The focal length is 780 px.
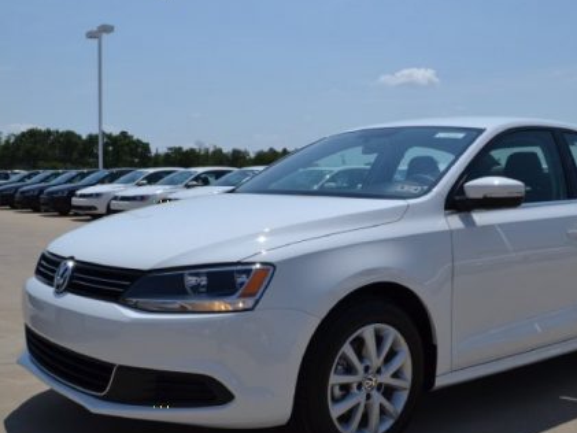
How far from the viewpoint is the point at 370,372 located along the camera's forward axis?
358 centimetres

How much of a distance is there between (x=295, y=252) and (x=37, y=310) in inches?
54.5

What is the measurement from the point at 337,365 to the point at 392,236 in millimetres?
663

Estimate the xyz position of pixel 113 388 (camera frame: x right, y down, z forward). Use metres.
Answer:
(-0.75, 0.74, 3.36)

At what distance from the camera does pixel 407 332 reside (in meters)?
3.70

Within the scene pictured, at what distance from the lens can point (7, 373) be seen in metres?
5.14

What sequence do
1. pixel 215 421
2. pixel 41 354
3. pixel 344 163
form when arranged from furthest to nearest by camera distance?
1. pixel 344 163
2. pixel 41 354
3. pixel 215 421

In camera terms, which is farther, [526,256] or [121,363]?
[526,256]

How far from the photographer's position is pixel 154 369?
324 cm

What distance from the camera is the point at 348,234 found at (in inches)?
140

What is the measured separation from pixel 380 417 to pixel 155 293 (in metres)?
1.24

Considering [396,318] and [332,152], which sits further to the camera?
[332,152]

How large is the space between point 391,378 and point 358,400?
0.22 m

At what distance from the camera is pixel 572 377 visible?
514 cm

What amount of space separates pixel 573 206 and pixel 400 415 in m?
1.85

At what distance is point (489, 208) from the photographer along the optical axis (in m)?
4.14

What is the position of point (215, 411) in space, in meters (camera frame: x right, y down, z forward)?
(-0.30, 0.81, 3.23)

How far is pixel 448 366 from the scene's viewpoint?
3.92 m

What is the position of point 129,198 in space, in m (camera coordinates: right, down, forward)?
(-4.03, -0.46, 20.09)

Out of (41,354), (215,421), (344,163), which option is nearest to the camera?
(215,421)

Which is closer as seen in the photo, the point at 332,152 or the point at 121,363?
the point at 121,363

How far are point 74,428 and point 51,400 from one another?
506 millimetres

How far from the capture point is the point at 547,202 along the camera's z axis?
15.1ft
